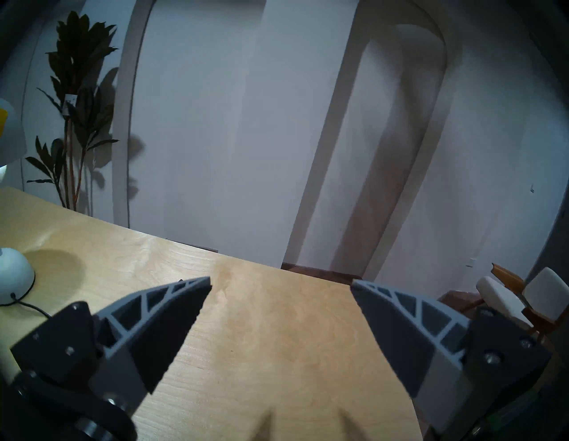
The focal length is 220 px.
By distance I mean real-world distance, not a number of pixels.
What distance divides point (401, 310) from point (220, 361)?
11.61 inches

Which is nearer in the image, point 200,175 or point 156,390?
point 156,390

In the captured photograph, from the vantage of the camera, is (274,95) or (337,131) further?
(337,131)

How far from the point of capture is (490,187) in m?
1.606

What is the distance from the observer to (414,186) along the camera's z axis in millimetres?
1626

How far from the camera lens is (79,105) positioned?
3.460ft

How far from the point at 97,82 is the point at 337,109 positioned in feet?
5.347

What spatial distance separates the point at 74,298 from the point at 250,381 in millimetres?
306

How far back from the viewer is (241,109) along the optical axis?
1.416 metres

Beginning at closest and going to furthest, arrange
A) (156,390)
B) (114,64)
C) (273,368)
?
(156,390) → (273,368) → (114,64)

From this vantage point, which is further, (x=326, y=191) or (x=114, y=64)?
(x=326, y=191)

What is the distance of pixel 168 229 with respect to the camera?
174.6 centimetres

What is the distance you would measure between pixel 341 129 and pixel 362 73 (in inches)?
16.65

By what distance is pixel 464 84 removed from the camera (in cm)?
128.5

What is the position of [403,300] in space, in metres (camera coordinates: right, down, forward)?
(0.048, 0.032, 0.080)

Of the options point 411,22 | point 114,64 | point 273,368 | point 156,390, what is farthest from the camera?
point 411,22

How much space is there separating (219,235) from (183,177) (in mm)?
549

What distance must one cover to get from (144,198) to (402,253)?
2.175 m

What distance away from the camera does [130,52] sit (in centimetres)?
113.4

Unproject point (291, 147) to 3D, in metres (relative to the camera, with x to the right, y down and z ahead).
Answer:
(0.063, -0.470, 1.410)

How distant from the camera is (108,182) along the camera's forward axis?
1.411m

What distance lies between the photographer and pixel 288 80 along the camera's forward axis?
123.4 centimetres

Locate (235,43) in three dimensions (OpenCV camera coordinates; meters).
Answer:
(-0.301, -1.139, 1.256)
